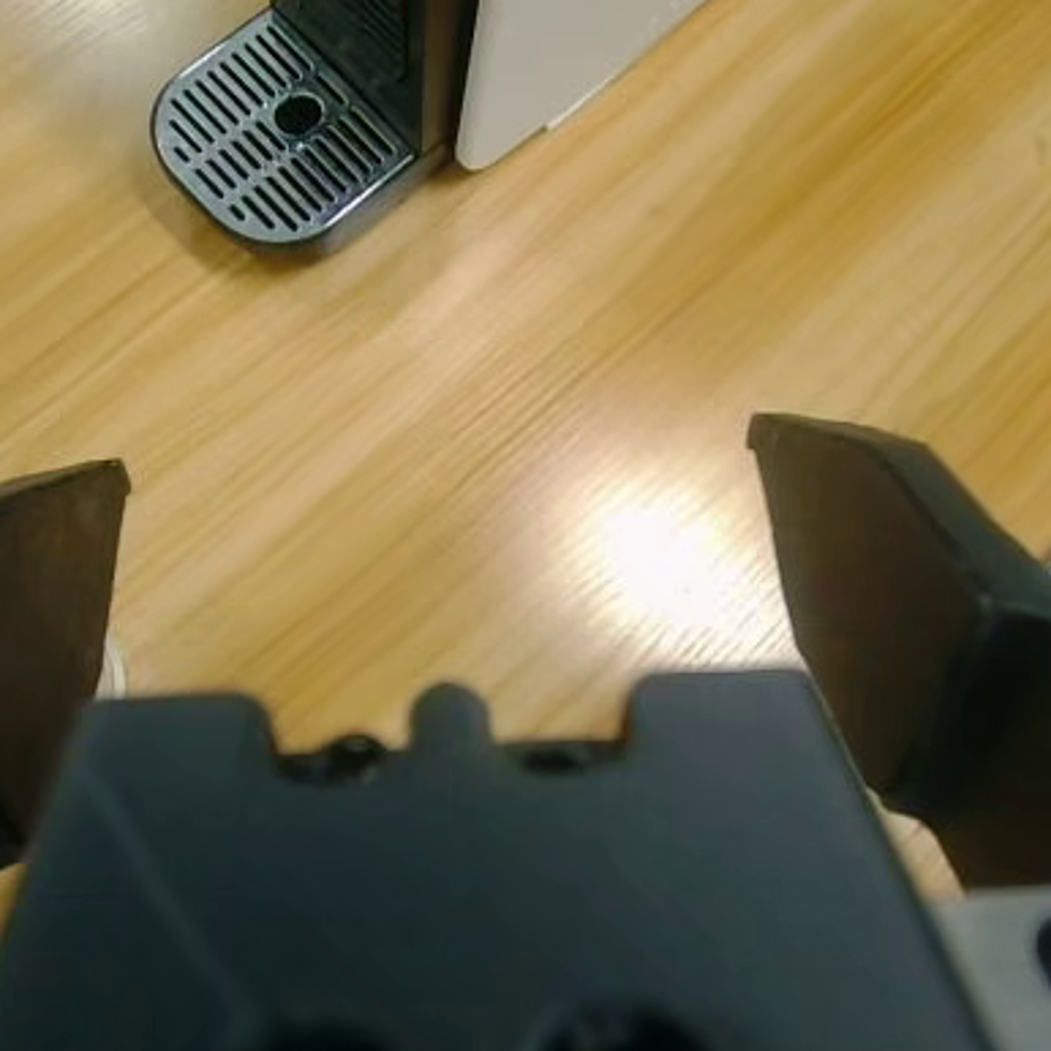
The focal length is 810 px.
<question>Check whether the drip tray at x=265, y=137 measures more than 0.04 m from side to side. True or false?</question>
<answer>True</answer>
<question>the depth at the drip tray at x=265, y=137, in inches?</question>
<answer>11.9 in</answer>
